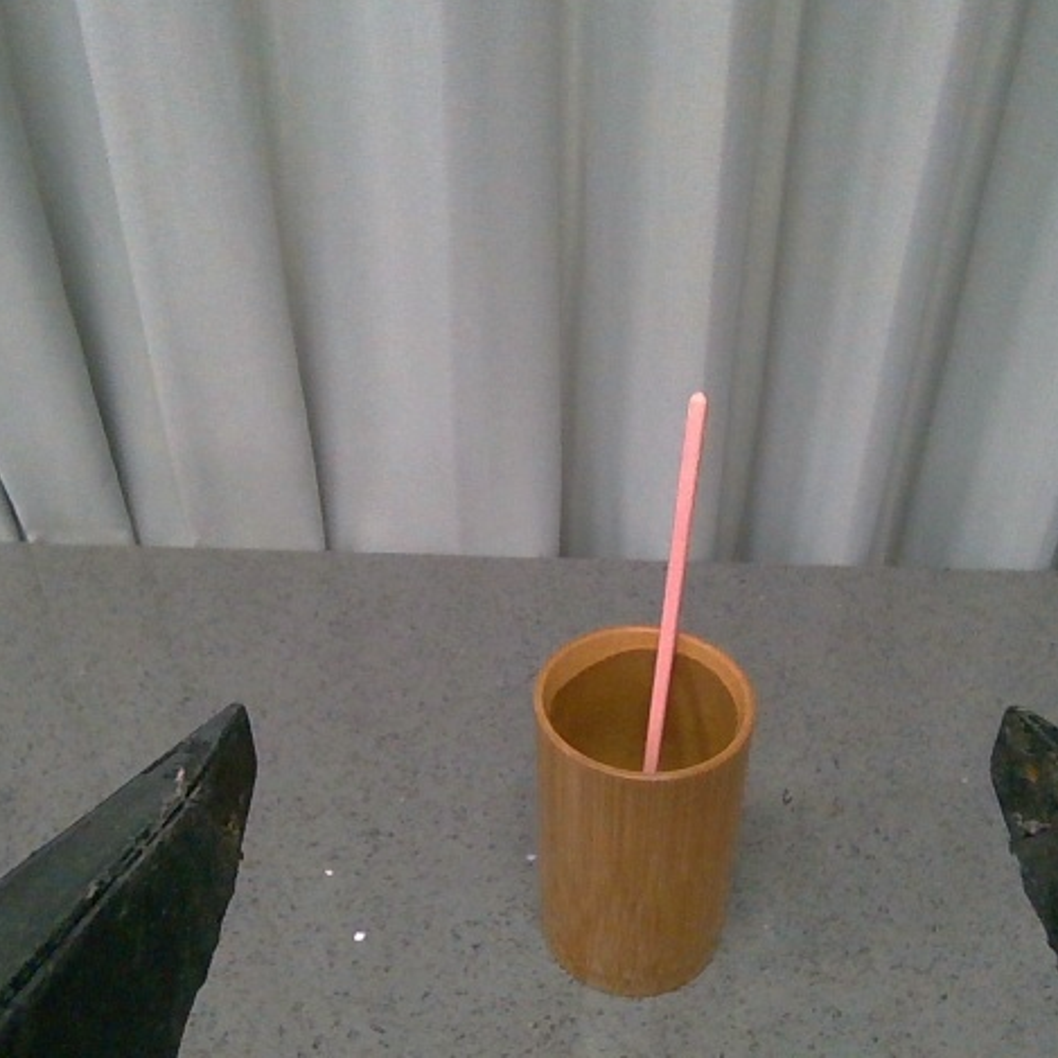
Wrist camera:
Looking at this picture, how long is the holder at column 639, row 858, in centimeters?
14.9 centimeters end to end.
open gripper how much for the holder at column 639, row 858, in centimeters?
It's about 7.3 centimeters across.
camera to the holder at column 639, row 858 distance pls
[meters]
0.317 meters.
